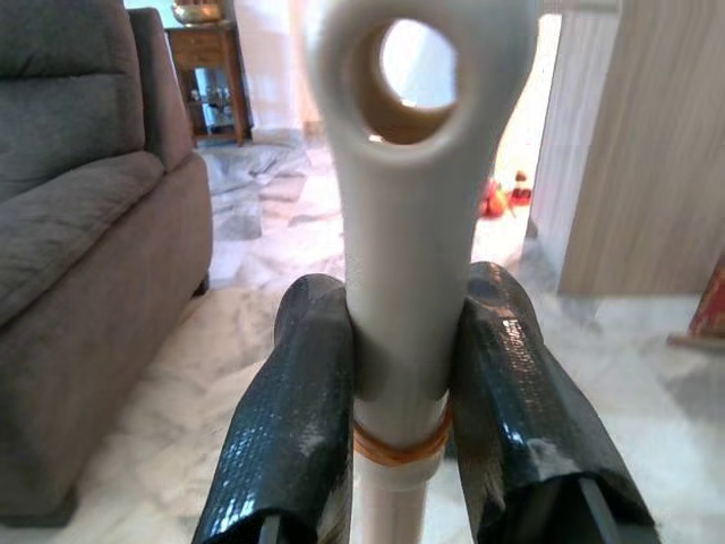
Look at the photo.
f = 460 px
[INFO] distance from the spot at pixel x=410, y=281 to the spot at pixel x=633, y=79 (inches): 49
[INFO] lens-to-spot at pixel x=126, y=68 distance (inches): 40
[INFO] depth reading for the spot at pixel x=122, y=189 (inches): 37
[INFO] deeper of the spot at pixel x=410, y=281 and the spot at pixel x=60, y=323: spot at pixel x=60, y=323
